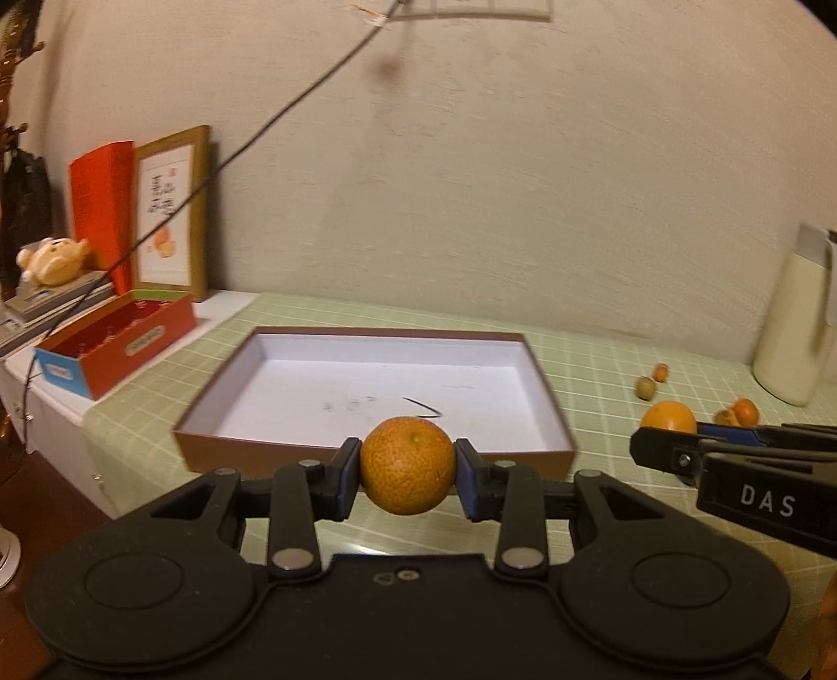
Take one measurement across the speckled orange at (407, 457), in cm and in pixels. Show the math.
True size ≈ 3.6 cm
Opposite edges: (407, 416), (407, 516)
Size in pixels = 516 − 416 = 100 px
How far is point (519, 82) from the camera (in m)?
0.442
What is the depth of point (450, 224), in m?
0.570
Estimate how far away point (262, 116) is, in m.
0.561
